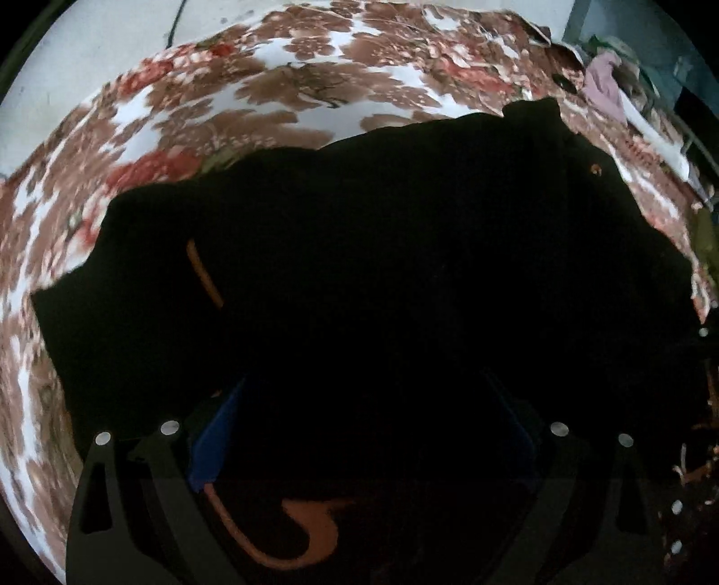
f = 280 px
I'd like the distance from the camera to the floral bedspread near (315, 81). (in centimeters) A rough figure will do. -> 29 cm
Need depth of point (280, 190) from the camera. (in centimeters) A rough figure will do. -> 14 cm
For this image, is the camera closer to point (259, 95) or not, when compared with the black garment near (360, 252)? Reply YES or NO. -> NO
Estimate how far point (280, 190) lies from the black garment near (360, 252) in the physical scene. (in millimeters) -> 60 mm
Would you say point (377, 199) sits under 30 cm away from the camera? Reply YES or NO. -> YES
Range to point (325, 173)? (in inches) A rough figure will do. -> 6 in
